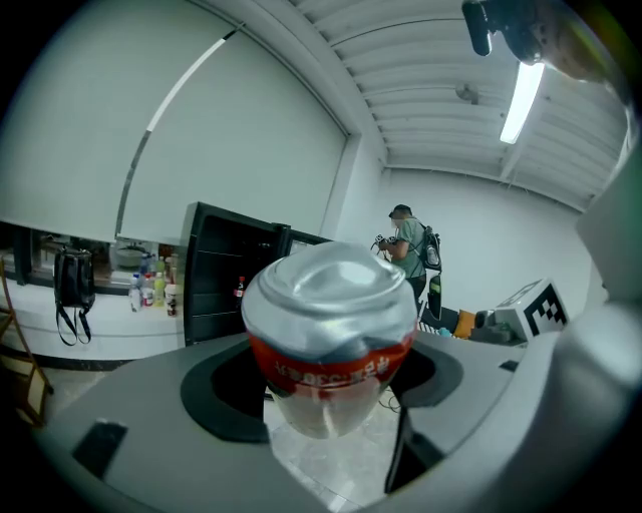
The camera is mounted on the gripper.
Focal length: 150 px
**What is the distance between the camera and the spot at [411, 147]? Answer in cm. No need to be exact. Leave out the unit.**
183

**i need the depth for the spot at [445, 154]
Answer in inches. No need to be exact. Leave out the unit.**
64

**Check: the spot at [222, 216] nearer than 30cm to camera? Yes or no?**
No

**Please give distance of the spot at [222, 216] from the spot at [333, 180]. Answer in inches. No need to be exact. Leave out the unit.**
61

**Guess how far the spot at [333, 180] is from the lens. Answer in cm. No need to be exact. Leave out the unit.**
170

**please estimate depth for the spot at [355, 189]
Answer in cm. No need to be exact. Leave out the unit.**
177

